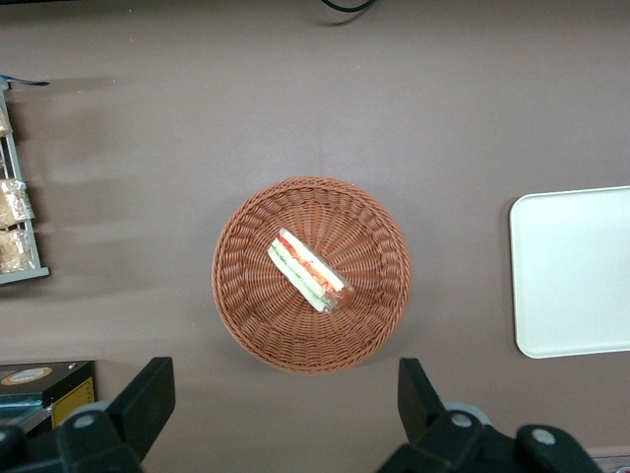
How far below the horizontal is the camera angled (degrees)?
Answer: 87
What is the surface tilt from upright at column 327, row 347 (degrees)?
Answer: 41
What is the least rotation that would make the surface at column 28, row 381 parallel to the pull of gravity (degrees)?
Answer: 1
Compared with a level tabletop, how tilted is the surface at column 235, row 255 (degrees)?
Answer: 55
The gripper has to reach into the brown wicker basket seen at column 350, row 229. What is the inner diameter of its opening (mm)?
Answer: 275
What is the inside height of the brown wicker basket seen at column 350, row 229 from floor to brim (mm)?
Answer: 43
